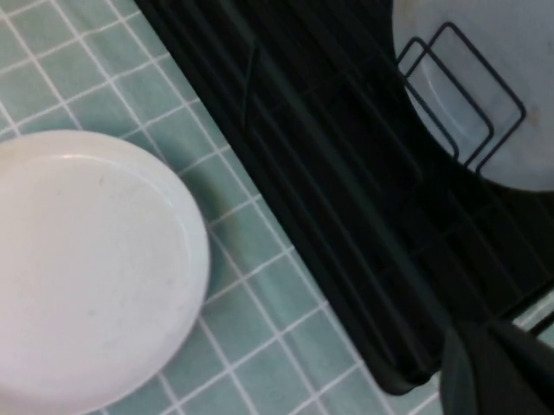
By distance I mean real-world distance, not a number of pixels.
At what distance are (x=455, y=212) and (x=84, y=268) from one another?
0.917 ft

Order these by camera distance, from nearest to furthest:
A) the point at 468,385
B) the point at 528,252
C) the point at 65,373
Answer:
the point at 468,385 < the point at 65,373 < the point at 528,252

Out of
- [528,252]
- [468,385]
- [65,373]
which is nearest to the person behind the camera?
[468,385]

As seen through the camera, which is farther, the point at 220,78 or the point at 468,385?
the point at 220,78

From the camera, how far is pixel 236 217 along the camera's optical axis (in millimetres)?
401

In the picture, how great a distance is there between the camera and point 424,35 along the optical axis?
1.249 ft

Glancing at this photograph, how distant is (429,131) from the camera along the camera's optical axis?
1.342ft

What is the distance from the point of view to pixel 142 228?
0.38 m

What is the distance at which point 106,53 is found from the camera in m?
0.43

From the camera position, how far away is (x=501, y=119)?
1.185 ft

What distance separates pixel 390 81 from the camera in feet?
1.46

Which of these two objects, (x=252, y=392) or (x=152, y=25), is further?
(x=152, y=25)

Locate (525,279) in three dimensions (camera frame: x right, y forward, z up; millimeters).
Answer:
(192, 396, -50)

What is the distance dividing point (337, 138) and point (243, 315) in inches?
6.22

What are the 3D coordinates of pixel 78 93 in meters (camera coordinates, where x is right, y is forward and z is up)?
(-0.151, 0.415, 0.095)

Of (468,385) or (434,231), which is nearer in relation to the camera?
(468,385)

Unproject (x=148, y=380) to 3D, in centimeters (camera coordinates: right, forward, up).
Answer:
(-8.1, 35.2, -11.2)

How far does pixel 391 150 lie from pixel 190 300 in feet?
0.65

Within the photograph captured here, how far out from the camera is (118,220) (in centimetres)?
38.1

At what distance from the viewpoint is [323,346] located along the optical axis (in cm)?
37.7

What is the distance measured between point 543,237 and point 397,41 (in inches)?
7.45

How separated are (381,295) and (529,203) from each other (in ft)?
0.50

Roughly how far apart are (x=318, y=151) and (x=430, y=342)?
0.525ft
